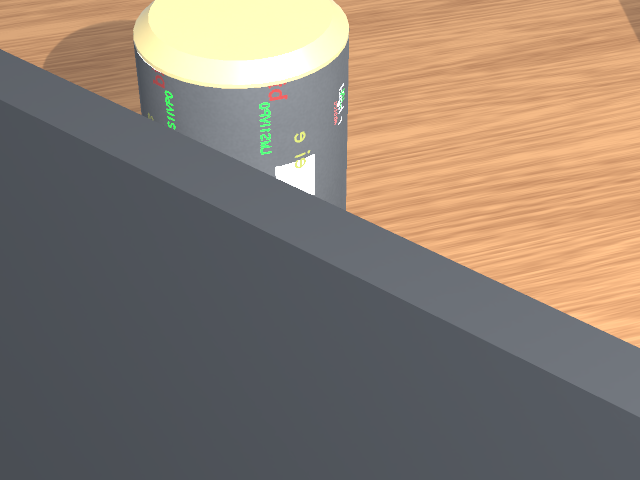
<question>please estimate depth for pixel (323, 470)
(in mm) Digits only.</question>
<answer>195</answer>
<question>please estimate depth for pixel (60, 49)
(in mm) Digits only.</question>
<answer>544</answer>
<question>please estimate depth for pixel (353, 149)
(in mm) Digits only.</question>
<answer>484</answer>
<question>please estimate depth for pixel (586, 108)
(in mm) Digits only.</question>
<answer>507</answer>
